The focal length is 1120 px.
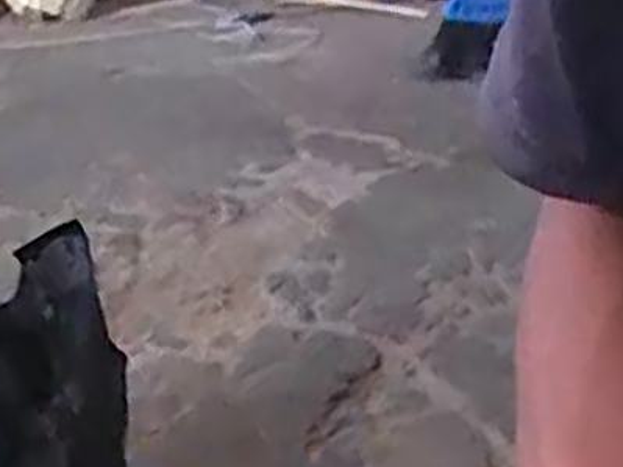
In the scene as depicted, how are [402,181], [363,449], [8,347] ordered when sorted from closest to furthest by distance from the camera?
[8,347]
[363,449]
[402,181]

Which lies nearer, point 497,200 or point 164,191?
point 497,200

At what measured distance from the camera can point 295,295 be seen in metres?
0.895

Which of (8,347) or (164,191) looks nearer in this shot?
(8,347)

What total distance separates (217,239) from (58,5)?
788mm

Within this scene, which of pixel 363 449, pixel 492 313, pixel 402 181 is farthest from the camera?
pixel 402 181

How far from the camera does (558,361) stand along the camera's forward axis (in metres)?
0.385

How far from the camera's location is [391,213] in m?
1.000

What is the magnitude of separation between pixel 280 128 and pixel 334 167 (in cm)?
15.3

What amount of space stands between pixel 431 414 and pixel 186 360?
0.200m

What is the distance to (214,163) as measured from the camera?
1137 mm

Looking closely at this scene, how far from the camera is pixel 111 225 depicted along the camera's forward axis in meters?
1.050

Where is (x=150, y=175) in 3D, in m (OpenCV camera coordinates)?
(-0.163, -0.059, 1.129)

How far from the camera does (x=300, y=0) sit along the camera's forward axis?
1.638m

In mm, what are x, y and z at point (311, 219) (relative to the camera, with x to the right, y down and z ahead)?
(0, -13, 1022)

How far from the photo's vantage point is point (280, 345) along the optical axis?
2.743ft

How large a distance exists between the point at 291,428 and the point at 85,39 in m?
1.033

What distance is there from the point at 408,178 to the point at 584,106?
0.732m

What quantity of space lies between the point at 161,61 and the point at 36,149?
11.80 inches

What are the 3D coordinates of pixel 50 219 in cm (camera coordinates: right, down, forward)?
(-26.0, -1.4, 110.9)

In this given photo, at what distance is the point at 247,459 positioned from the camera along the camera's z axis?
71.2 centimetres

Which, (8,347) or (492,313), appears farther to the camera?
(492,313)

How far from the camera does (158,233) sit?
3.388ft
